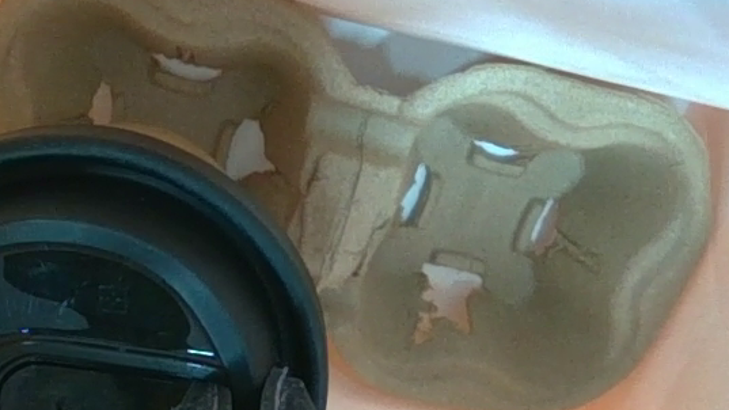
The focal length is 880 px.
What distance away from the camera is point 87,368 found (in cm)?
13.7

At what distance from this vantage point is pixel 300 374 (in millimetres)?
150

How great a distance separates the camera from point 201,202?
0.474 feet

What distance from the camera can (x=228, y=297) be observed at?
13.7cm

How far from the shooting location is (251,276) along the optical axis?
14.5cm

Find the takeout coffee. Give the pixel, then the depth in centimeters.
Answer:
(37,326), 13.5 centimeters

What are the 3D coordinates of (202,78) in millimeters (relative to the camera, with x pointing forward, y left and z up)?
(237, 44, 34)

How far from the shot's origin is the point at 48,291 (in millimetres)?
134

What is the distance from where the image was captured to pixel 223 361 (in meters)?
0.136

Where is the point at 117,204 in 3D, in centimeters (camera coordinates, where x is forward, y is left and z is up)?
(13.7, 4.0, 0.0)

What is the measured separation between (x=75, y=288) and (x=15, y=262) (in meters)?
0.010

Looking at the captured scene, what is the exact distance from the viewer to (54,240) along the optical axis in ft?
0.430

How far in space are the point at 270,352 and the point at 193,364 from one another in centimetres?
1.3
